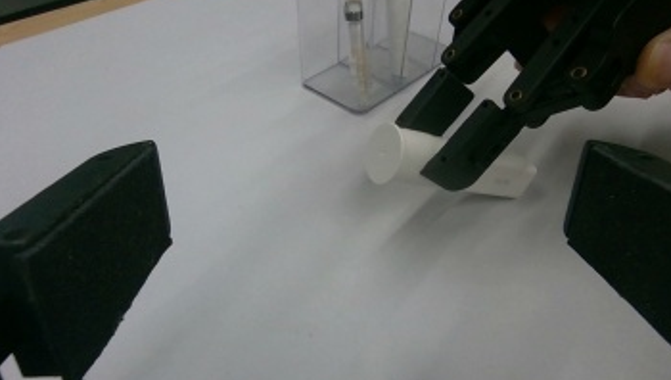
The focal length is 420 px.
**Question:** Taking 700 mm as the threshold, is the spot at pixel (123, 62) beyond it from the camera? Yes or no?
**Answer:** no

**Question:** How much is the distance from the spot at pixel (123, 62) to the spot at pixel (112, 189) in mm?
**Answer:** 302

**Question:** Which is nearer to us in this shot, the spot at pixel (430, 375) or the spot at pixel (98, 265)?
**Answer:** spot at pixel (98, 265)

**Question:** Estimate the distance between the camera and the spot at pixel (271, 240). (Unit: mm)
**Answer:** 203

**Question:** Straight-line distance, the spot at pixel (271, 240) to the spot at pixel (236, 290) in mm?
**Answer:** 30

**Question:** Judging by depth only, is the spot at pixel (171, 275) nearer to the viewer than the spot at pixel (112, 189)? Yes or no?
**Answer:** no

